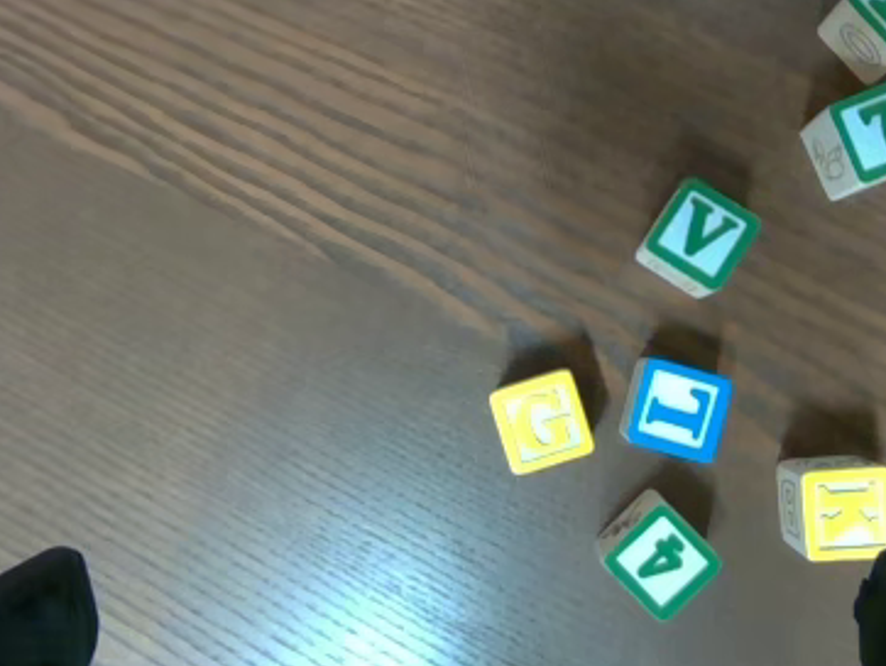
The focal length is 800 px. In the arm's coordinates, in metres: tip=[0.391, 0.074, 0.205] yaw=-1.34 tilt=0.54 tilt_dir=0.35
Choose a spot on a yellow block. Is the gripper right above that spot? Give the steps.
Yellow block: pixel (537, 405)
Spot straight below the gripper: (501, 454)
Error right in the picture: about 0.013 m
Error up in the picture: about 0.017 m
Picture right, in the arm's axes = (cos(yaw), sin(yaw)) = (cos(-1.34), sin(-1.34)) = (0.229, -0.973)
Picture up, in the arm's axes = (-sin(yaw), cos(yaw)) = (0.973, 0.229)
Move = error right * picture right + error up * picture up = 0.013 * (0.229, -0.973) + 0.017 * (0.973, 0.229) = (0.020, -0.009) m
Goal = tip + move = (0.391, 0.074) + (0.020, -0.009) = (0.411, 0.065) m
Distance to move = sqrt(0.020^2 + (-0.009)^2) = 0.022 m
Lined up (within 0.02 m)? 0.022 >= 0.02, so no
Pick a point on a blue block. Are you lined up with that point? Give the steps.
Blue block: pixel (676, 405)
Spot straight below the gripper: (501, 454)
Error right in the picture: about 0.061 m
Error up in the picture: about 0.018 m
Picture right, in the arm's axes = (cos(yaw), sin(yaw)) = (cos(-1.34), sin(-1.34)) = (0.229, -0.973)
Picture up, in the arm's axes = (-sin(yaw), cos(yaw)) = (0.973, 0.229)
Move = error right * picture right + error up * picture up = 0.061 * (0.229, -0.973) + 0.018 * (0.973, 0.229) = (0.031, -0.055) m
Goal = tip + move = (0.391, 0.074) + (0.031, -0.055) = (0.422, 0.019) m
Distance to move = sqrt(0.031^2 + (-0.055)^2) = 0.063 m
Lined up (within 0.02 m)? 0.063 >= 0.02, so no
